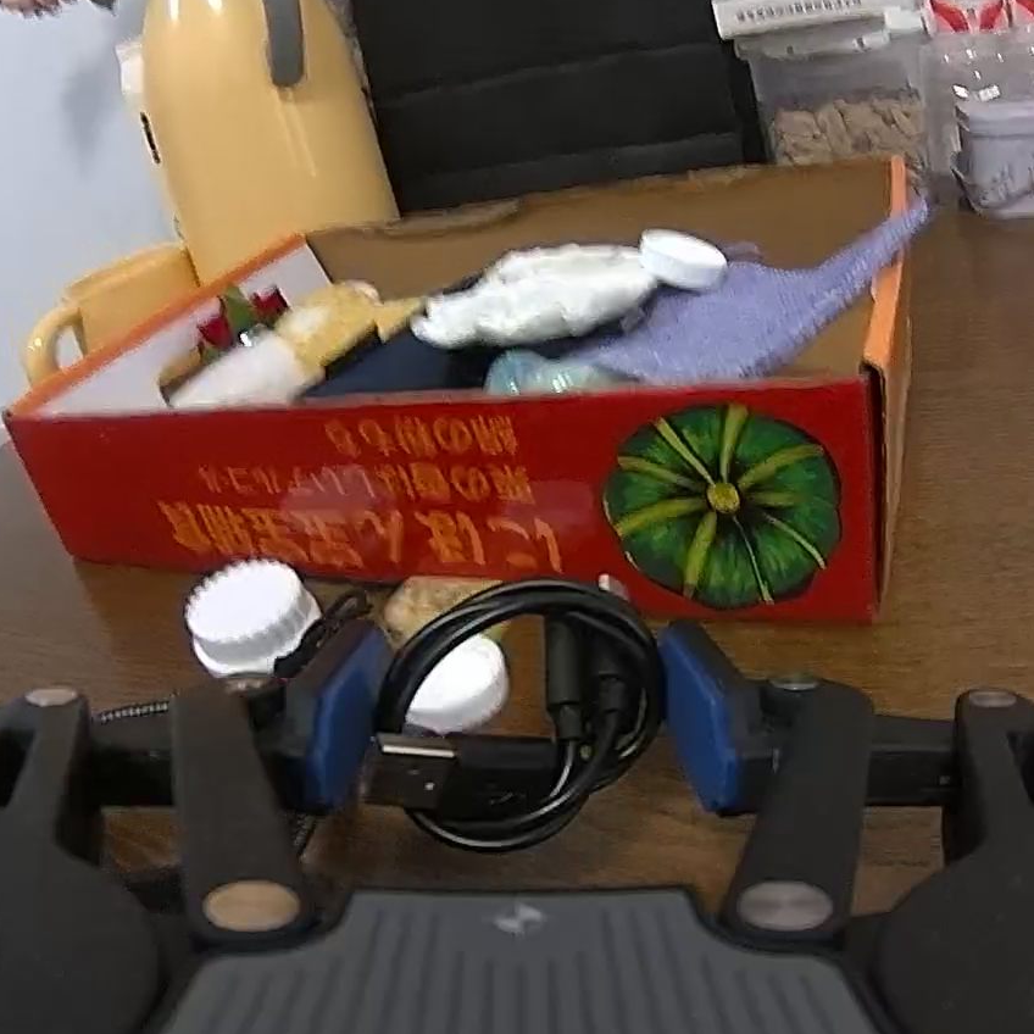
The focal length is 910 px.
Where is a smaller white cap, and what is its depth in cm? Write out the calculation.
Location: (673, 259)
Opposite edges: (639, 248), (723, 274)
Apparent size = sqrt((723 - 639)**2 + (274 - 248)**2) = 88 px
True size ~ 3.0 cm
Depth = focal length * true size / apparent size = 910 * 3.0 / 88 = 31.0 cm
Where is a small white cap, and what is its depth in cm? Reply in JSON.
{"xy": [253, 611], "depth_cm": 26.1}
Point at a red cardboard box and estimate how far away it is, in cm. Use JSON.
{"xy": [720, 495], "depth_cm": 21.2}
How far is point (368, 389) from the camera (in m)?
0.305
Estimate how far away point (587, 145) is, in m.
0.583
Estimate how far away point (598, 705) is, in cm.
13.9
